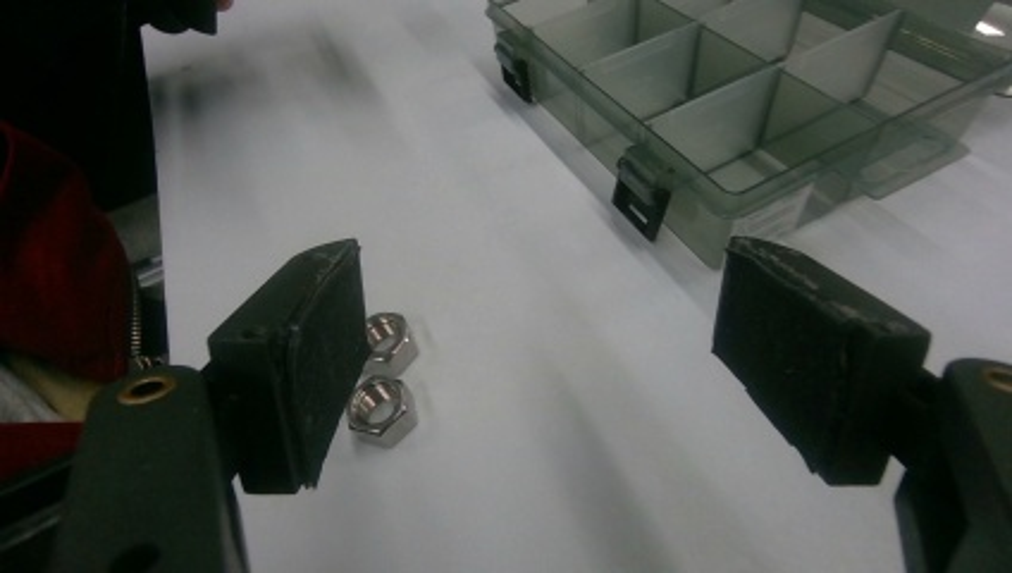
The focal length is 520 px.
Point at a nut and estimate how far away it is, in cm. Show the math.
Position in the image: (380, 407)
Edges: (359, 434), (406, 387)
Apparent span = √((406 - 359)² + (434 - 387)²) = 66 px
Actual span ≈ 2.1 cm
Depth = focal length × actual span / apparent span = 520 × 2.1 / 66 = 16.5 cm
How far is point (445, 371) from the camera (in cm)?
18.9
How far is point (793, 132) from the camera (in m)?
0.214
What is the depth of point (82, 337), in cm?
25.1
